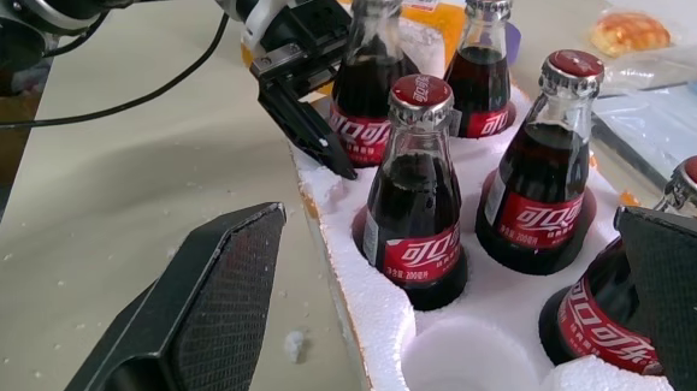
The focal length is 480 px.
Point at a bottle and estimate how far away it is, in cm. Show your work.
Location: (531, 205)
Opposite edges: (524, 272), (551, 54)
Apparent size = sqrt((551 - 524)**2 + (272 - 54)**2) = 220 px
True size ~ 11.9 cm
Distance from the camera = focal length * true size / apparent size = 480 * 11.9 / 220 = 26.0 cm
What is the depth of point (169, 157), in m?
0.448
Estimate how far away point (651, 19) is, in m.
0.653
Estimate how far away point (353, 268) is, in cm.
24.0
